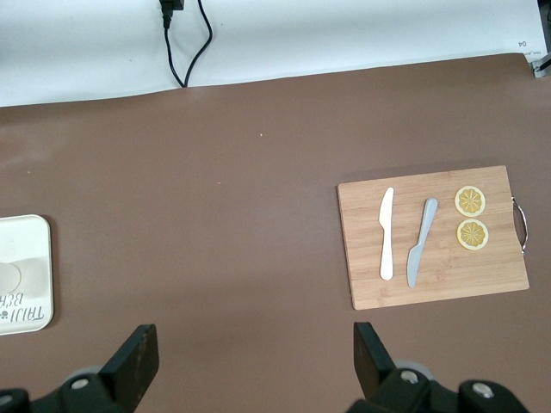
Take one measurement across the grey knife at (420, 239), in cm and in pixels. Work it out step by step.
Real span: about 16.6 cm
Opposite edges: (408, 283), (432, 197)
Apparent span = sqrt((432 - 408)^2 + (283 - 197)^2) = 89 px
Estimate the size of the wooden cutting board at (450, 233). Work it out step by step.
Real span: about 32.0 cm
Opposite edges: (346, 247), (514, 226)
Apparent span = sqrt((514 - 346)^2 + (247 - 226)^2) = 169 px
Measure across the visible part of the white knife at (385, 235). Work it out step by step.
Real span: about 16.6 cm
Opposite edges: (385, 280), (386, 191)
Apparent span = sqrt((386 - 385)^2 + (280 - 191)^2) = 89 px
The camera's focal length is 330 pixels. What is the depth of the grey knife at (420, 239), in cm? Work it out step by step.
Distance from the camera = focal length * real span / apparent span = 330 * 16.6 / 89 = 61.6 cm
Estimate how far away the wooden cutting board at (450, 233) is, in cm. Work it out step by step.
Distance from the camera = focal length * real span / apparent span = 330 * 32.0 / 169 = 62.5 cm
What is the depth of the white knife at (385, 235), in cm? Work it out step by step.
Distance from the camera = focal length * real span / apparent span = 330 * 16.6 / 89 = 61.6 cm
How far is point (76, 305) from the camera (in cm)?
63.0
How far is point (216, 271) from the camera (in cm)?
63.5
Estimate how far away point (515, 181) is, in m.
0.648
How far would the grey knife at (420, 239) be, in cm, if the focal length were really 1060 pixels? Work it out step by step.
Distance from the camera = focal length * real span / apparent span = 1060 * 16.6 / 89 = 197.7 cm
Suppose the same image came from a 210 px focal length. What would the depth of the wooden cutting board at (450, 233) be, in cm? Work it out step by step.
Distance from the camera = focal length * real span / apparent span = 210 * 32.0 / 169 = 39.8 cm
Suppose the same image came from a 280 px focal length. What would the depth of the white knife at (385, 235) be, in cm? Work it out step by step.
Distance from the camera = focal length * real span / apparent span = 280 * 16.6 / 89 = 52.2 cm
